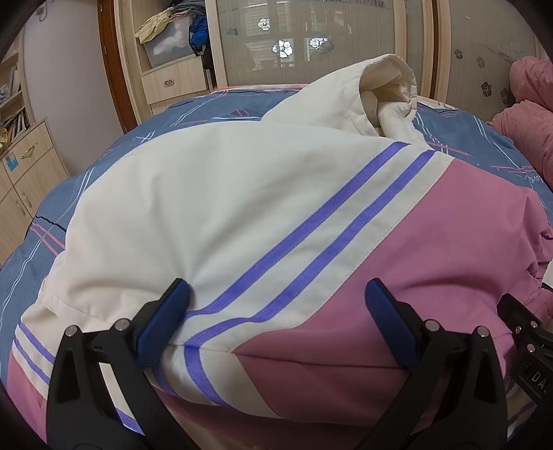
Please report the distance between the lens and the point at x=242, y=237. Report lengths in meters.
0.114 meters
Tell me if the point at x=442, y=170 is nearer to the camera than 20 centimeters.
Yes
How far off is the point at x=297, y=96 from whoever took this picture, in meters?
0.231 meters
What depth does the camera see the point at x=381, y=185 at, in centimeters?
11.8 centimeters
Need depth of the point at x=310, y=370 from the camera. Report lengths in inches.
3.0 inches
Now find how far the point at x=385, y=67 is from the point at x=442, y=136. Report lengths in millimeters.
224 millimeters
